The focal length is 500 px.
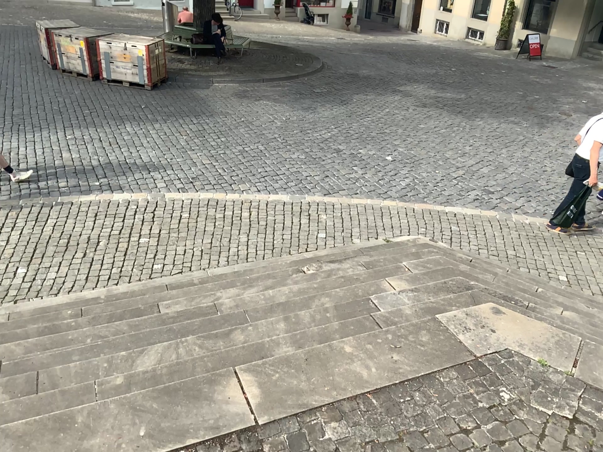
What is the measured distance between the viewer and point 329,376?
237 centimetres

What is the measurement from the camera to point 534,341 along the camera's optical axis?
8.77ft

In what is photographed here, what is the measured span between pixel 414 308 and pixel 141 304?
2095 mm

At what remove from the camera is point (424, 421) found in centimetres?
218

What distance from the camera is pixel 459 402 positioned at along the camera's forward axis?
7.51 ft

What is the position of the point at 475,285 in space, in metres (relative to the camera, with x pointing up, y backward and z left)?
(-0.40, -3.46, -1.24)

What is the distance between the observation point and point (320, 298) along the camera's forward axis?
11.4 ft

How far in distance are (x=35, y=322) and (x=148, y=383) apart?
1.75 m

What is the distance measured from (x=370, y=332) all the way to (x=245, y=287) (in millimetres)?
1577

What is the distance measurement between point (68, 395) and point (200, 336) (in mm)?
836

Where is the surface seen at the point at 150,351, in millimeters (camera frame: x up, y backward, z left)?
(-686, -2764, 803)

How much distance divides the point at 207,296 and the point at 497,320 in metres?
2.11

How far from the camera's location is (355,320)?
295 cm

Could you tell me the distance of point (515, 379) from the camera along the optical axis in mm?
2438

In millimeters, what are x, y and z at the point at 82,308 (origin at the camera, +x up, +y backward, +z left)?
(-640, -3908, 1667)

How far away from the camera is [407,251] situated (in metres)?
4.73

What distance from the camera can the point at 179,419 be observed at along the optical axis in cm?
209

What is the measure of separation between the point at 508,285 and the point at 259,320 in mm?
1800
